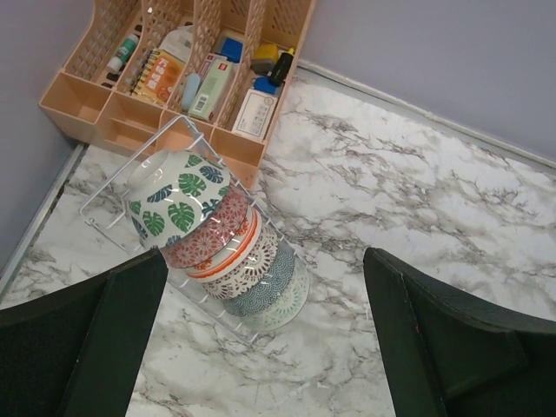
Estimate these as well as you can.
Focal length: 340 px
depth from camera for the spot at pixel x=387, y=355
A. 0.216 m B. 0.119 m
B.
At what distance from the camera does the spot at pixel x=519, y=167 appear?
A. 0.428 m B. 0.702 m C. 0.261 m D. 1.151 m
B.
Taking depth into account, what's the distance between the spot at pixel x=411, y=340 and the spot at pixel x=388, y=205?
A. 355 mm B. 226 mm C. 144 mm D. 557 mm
D.
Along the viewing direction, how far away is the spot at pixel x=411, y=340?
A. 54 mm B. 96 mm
B.
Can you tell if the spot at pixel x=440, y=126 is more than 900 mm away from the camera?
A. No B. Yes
A.
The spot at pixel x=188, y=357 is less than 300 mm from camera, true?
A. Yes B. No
B.
